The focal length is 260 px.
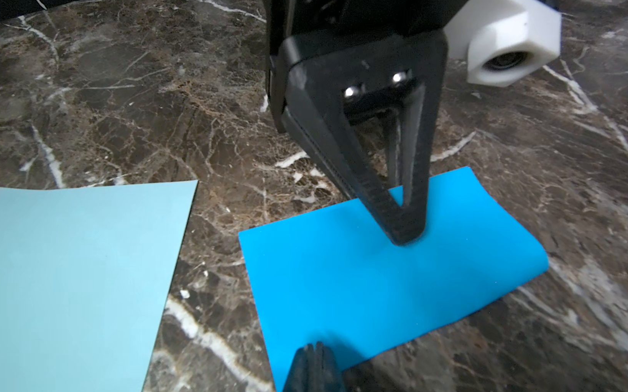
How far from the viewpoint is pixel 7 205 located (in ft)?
0.490

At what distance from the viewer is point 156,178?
159 millimetres

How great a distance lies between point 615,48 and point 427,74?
0.818ft

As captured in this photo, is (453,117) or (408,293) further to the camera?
(453,117)

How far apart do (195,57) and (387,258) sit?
0.249 metres

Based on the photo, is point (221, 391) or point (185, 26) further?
point (185, 26)

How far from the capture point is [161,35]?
280 millimetres

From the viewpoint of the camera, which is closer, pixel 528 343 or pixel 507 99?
pixel 528 343

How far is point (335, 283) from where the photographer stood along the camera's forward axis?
0.104m

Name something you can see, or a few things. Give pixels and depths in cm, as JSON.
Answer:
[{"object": "folded blue paper", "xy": [343, 283], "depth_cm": 10.4}]

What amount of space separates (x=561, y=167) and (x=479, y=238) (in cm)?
8.6

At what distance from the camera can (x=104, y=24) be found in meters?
0.305

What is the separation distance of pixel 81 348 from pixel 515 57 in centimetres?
22.9

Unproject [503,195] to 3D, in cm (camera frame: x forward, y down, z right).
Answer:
(14.2, 0.0, 10.3)

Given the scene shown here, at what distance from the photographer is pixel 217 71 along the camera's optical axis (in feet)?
0.762

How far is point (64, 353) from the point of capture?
0.336 ft

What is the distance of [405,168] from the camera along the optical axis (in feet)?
0.369

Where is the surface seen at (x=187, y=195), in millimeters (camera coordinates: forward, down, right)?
(150, 0, -74)
